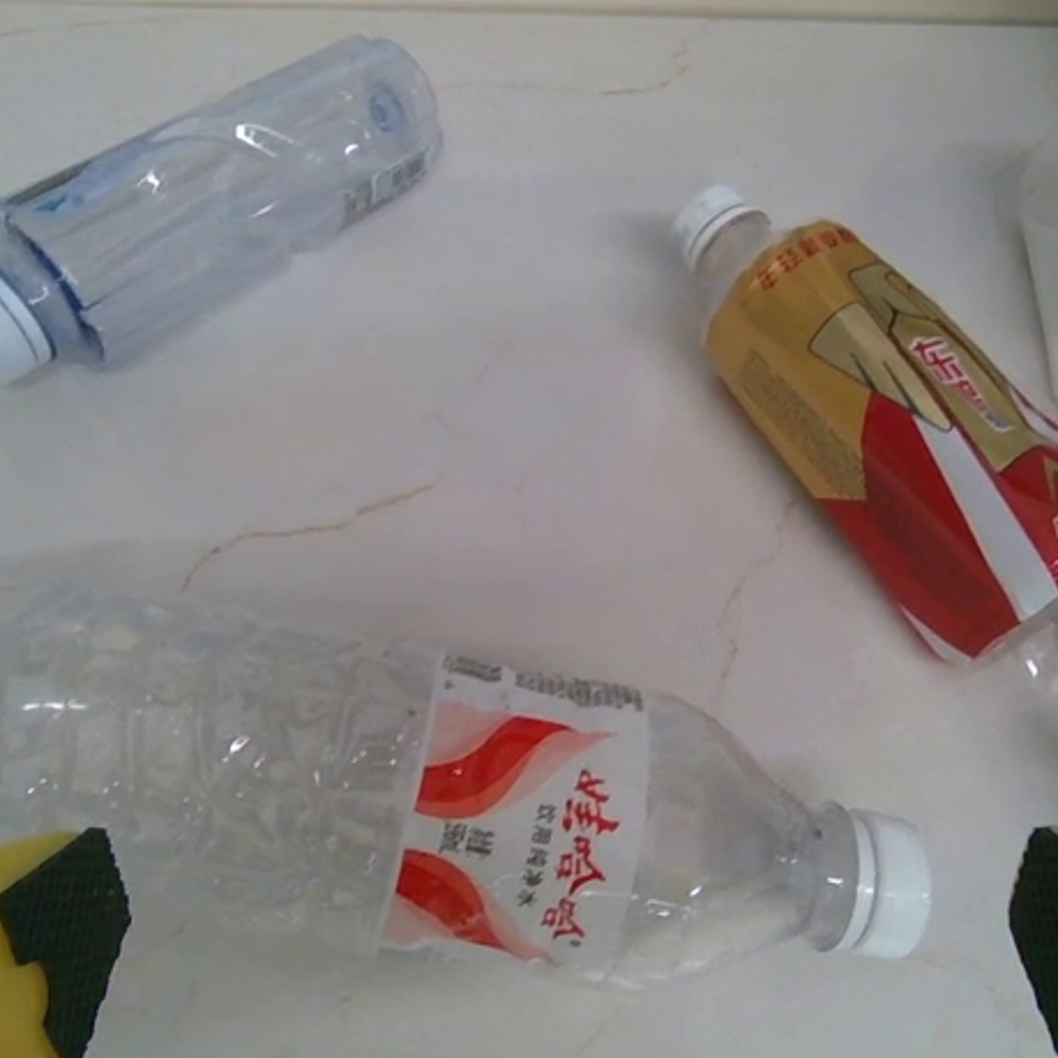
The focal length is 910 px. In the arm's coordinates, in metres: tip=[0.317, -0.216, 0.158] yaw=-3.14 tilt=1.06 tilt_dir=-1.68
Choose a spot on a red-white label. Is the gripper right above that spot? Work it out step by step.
Red-white label: at (524, 840)
Going straight down, the gripper lands at: (449, 1032)
Error right in the picture ≈ 0.007 m
Error up in the picture ≈ 0.027 m
Picture right, in the arm's axes = (cos(yaw), sin(yaw)) = (cos(-3.14), sin(-3.14)) = (-1.000, -0.002)
Picture up, in the arm's axes = (-sin(yaw), cos(yaw)) = (0.002, -1.000)
Move = error right * picture right + error up * picture up = 0.007 * (-1.000, -0.002) + 0.027 * (0.002, -1.000) = (-0.007, -0.027) m
Goal = tip + move = (0.317, -0.216) + (-0.007, -0.027) = (0.310, -0.243) m
Distance to move = sqrt((-0.007)^2 + (-0.027)^2) = 0.028 m
Lined up (within 0.02 m)? 0.028 >= 0.02, so no
